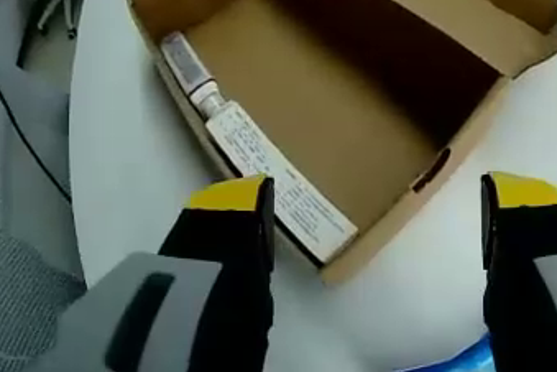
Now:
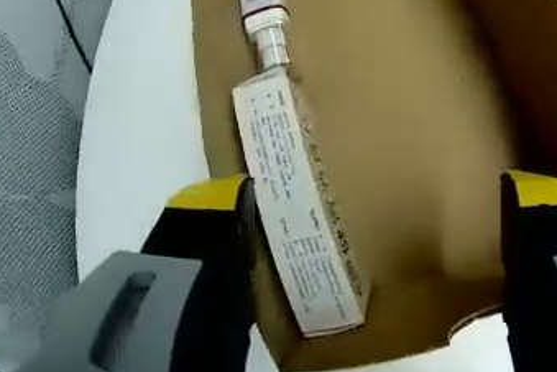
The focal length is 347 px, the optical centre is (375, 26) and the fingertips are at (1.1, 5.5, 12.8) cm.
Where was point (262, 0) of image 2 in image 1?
[198, 80]
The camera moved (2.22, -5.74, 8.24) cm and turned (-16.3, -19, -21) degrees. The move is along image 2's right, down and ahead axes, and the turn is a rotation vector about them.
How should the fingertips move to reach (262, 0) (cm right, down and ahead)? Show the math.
Same point in image 1: (198, 80)
Lens distortion: too large to triangulate
Estimated depth ≈ 20.9 cm
Right of the camera ≈ -7.1 cm
Down from the camera ≈ -1.6 cm
Offset = (right, down, depth) - fingertips = (-7.1, -1.6, 20.9) - (1.1, 5.5, 12.8) = (-8.2, -7.1, 8.1) cm
Between the fingers? no
